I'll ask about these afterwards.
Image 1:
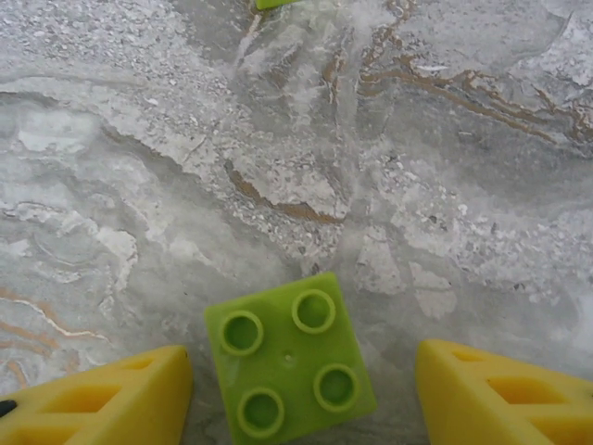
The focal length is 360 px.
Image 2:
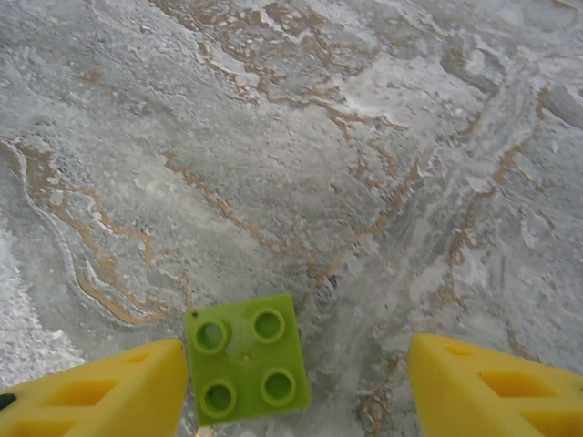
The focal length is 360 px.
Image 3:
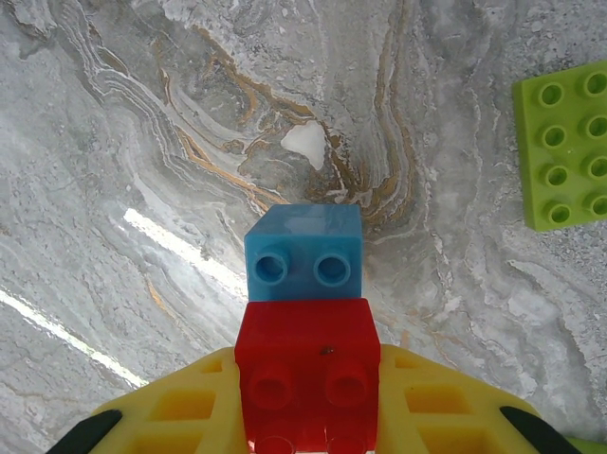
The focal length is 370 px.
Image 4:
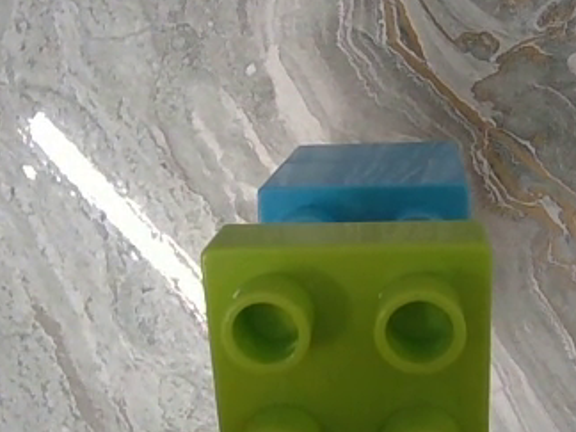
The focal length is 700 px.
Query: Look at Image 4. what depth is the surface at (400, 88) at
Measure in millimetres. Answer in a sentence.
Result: The distance from the camera to the surface at (400, 88) comes out to 171 mm.
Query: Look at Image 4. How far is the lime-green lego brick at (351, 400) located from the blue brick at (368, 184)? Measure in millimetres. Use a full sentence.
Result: The 3D distance between the lime-green lego brick at (351, 400) and the blue brick at (368, 184) comes to 40 mm.
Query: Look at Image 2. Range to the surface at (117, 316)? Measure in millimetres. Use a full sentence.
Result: The photo places the surface at (117, 316) at a depth of 120 mm.
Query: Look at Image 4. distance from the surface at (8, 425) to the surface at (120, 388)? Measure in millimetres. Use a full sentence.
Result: The direct distance between the surface at (8, 425) and the surface at (120, 388) works out to 40 mm.
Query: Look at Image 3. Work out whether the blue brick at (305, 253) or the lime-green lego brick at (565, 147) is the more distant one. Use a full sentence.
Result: In terms of distance to the camera, between the blue brick at (305, 253) and the lime-green lego brick at (565, 147) the larger belongs to the lime-green lego brick.
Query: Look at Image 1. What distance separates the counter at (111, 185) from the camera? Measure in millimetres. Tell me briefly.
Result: The counter at (111, 185) sits 109 mm from the camera.
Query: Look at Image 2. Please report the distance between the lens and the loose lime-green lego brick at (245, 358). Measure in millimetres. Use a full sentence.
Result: The loose lime-green lego brick at (245, 358) sits 98 mm from the camera.
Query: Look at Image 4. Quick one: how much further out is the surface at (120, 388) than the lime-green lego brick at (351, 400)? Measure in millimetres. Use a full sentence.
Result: Along the optical axis, the surface at (120, 388) is offset behind the lime-green lego brick at (351, 400) by 128 mm.
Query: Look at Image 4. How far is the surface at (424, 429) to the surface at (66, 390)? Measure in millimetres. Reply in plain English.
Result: Straight-line distance, the surface at (424, 429) to the surface at (66, 390): 159 mm.
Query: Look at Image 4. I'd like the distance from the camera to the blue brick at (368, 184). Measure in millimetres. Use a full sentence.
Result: Along the camera's viewing axis, the blue brick at (368, 184) is 109 mm out.
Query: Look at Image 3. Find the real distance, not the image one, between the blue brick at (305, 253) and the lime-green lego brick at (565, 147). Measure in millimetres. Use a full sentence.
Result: The actual distance between the blue brick at (305, 253) and the lime-green lego brick at (565, 147) is close to 123 mm.
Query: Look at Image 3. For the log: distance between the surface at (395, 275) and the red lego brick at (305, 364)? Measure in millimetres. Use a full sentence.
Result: The actual distance between the surface at (395, 275) and the red lego brick at (305, 364) is close to 108 mm.
